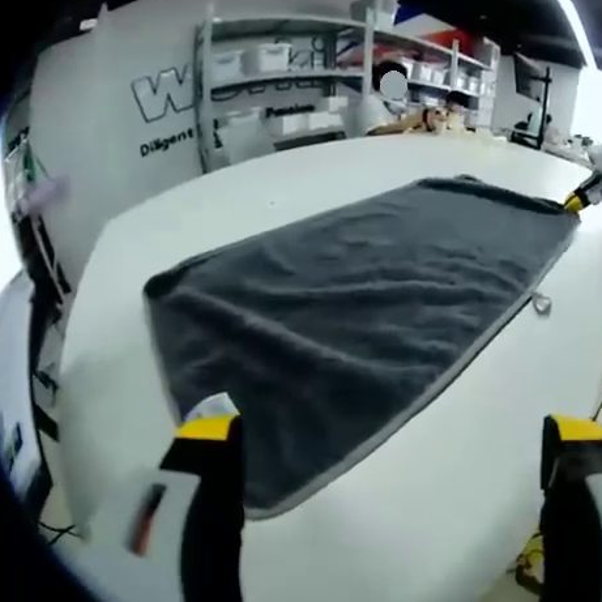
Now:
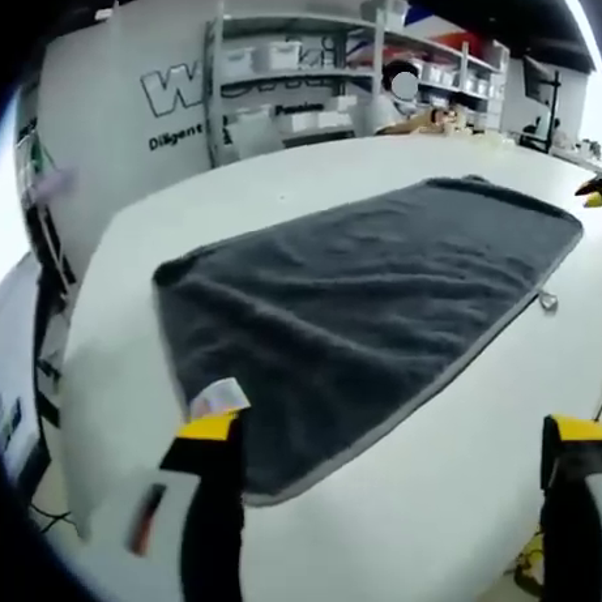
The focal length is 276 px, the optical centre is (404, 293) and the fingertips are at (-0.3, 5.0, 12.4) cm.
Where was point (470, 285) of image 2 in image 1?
[462, 290]
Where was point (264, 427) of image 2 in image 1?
[257, 438]
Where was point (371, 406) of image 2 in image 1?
[362, 419]
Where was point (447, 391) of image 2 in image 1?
[441, 398]
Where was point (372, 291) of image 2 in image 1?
[363, 299]
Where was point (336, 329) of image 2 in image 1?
[325, 341]
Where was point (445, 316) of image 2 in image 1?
[437, 323]
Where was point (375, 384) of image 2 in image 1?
[366, 395]
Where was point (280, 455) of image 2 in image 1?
[274, 468]
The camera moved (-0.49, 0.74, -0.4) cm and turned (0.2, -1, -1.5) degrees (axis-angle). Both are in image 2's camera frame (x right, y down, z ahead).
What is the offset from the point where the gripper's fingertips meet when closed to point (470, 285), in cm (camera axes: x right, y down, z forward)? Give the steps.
Match in image 1: (462, 290)
Lens distortion: small
Without the rotation = (462, 290) rotated by (-0.2, 1, 1.5) degrees = (467, 293)
Shift in y = 293 - 285 = 8 px, too small to triangulate
Depth ≈ 28.8 cm
Right of the camera = (x - centre x) × depth / focal length = (470 - 404) × 28.8 / 276 = 6.9 cm
Down from the camera = (y - centre y) × depth / focal length = (285 - 293) × 28.8 / 276 = -0.8 cm
From the fingertips = (right, down, depth) - fingertips = (6.9, -0.8, 28.8) - (-0.3, 5.0, 12.4) = (7.2, -5.8, 16.4) cm
Between the fingers? no
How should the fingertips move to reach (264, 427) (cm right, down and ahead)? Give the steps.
Match in image 1: (257, 438)
Lens distortion: too large to triangulate
Depth ≈ 15.3 cm
Right of the camera ≈ -9.5 cm
Down from the camera ≈ 9.1 cm
From the fingertips = (right, down, depth) - fingertips = (-9.5, 9.1, 15.3) - (-0.3, 5.0, 12.4) = (-9.2, 4.1, 2.9) cm
Between the fingers? no
